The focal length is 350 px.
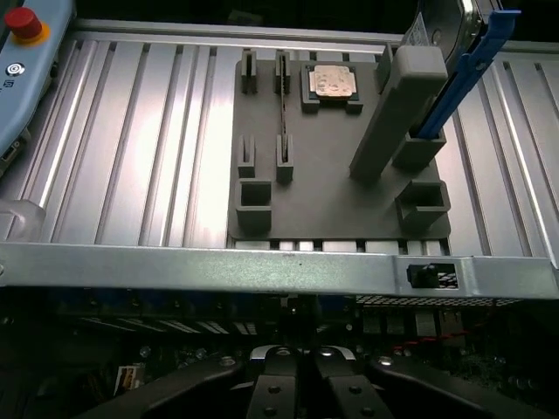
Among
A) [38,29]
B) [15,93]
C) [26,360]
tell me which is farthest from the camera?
[38,29]

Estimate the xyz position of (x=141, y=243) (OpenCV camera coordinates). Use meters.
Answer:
(-0.128, 0.027, 0.319)

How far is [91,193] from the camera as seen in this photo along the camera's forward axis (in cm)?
33.9

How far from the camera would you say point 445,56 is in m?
0.260

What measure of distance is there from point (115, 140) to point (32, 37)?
15.0 centimetres

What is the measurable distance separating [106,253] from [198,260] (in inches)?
1.43

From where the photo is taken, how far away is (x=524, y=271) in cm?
13.7

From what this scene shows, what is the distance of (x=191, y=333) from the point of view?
10.38 inches

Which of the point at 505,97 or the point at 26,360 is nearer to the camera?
the point at 26,360

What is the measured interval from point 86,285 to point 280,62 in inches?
13.00

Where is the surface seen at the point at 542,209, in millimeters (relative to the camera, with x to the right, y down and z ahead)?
(269, -5, 346)

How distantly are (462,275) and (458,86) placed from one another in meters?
0.195

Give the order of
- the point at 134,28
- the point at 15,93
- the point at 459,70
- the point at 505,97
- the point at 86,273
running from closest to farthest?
the point at 86,273, the point at 459,70, the point at 15,93, the point at 505,97, the point at 134,28

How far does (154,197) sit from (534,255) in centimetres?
37.3

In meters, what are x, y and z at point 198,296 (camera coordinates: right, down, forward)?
(-0.037, 0.038, 0.157)

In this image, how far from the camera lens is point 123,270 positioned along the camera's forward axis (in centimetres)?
13.2

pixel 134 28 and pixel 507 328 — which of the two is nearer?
pixel 507 328

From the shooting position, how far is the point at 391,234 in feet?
1.077

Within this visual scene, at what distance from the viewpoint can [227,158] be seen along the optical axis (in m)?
0.363

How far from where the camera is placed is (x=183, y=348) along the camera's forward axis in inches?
10.27

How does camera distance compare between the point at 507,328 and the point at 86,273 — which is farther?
the point at 507,328

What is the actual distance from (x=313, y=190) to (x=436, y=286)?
8.53 inches

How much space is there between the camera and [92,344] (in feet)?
0.699
